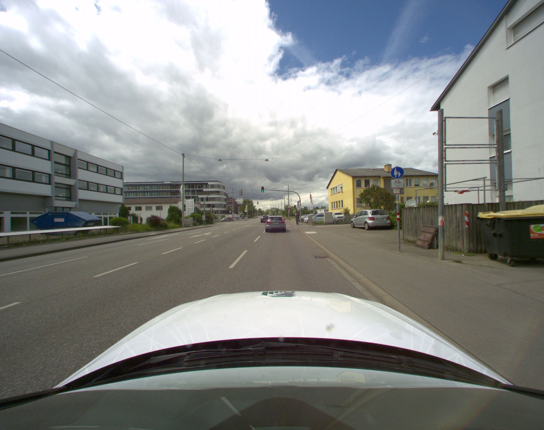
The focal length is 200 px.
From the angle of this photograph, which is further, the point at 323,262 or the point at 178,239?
the point at 178,239

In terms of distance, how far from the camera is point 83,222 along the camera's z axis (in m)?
17.6

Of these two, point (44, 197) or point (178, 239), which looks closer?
point (178, 239)

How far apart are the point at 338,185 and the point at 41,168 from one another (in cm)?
4835

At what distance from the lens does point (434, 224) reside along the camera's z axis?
25.1 feet

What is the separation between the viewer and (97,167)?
128 ft

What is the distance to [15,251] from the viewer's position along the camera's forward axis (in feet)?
32.8

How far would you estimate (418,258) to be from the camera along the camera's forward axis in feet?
20.5

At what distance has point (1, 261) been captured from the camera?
8207 mm

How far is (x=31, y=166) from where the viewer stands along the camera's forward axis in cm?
2763

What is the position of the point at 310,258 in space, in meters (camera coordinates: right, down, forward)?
(1.24, 1.57, 7.25)

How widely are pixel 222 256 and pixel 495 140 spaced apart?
9494 mm

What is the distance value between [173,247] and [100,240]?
8252 millimetres

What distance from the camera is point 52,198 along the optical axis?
30122mm

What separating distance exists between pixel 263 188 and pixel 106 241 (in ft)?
83.1

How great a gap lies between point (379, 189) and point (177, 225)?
33342 millimetres

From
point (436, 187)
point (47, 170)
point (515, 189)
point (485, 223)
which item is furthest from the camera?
point (47, 170)

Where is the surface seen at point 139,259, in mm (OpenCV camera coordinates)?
(-4888, 1637, 7324)

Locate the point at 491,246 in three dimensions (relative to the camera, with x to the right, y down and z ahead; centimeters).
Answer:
(572, 85, 541)

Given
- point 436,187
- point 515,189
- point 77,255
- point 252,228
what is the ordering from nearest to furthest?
point 436,187 → point 77,255 → point 515,189 → point 252,228

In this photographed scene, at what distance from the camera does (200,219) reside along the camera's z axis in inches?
1390

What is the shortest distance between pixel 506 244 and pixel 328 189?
152 ft
